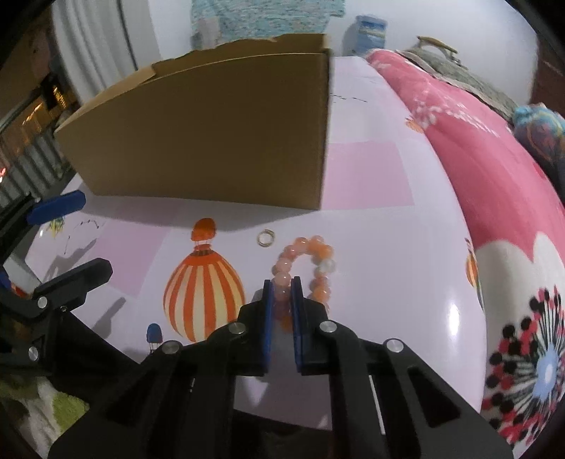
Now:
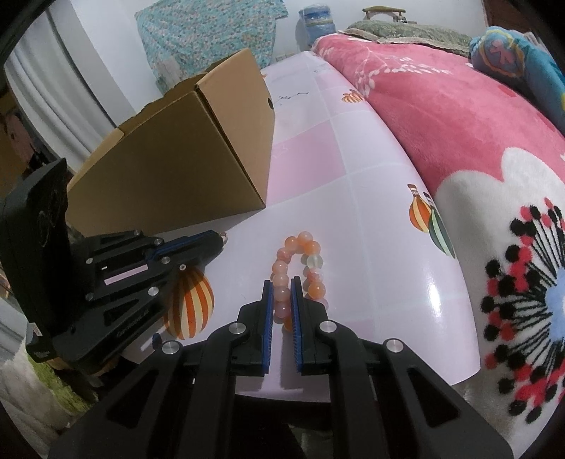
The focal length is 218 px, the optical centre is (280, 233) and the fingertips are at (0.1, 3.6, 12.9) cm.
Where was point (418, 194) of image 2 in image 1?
[470, 250]
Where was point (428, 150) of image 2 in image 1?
[480, 209]
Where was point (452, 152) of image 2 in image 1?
[500, 219]
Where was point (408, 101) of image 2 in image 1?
[468, 153]
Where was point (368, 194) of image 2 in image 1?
[431, 234]
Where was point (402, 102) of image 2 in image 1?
[463, 152]
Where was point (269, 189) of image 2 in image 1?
[324, 191]
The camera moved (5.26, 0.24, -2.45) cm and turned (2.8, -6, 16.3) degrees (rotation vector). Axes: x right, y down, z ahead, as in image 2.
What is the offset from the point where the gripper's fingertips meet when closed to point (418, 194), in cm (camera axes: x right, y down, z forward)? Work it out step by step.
Match in image 1: (470, 250)
Lens distortion: too large to triangulate
Estimated depth ≈ 11.8 cm
Right of the camera ≈ 8.9 cm
Down from the camera ≈ -2.5 cm
Offset = (right, down, depth) - fingertips = (8.9, -2.5, 11.8) - (0.1, 3.6, 12.9) = (8.8, -6.1, -1.1) cm
Between the fingers? no
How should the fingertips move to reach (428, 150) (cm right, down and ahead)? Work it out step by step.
Match in image 1: (480, 209)
Lens distortion: too large to triangulate
Estimated depth ≈ 13.2 cm
Right of the camera ≈ 11.6 cm
Down from the camera ≈ -6.5 cm
Offset = (right, down, depth) - fingertips = (11.6, -6.5, 13.2) - (0.1, 3.6, 12.9) = (11.5, -10.1, 0.3) cm
Between the fingers? no
